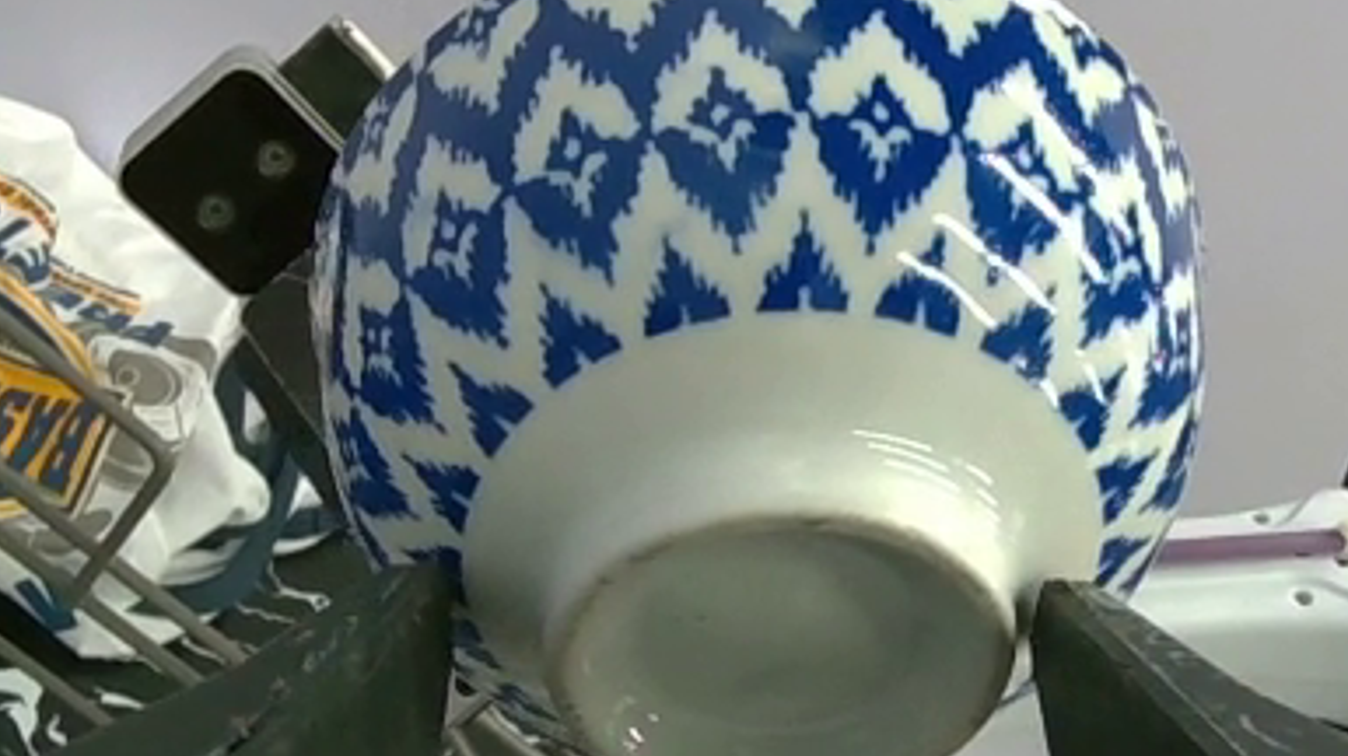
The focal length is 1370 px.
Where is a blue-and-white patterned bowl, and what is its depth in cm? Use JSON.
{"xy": [758, 271], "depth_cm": 13.2}
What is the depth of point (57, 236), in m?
0.658
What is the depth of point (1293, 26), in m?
0.674
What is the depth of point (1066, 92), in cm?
14.4
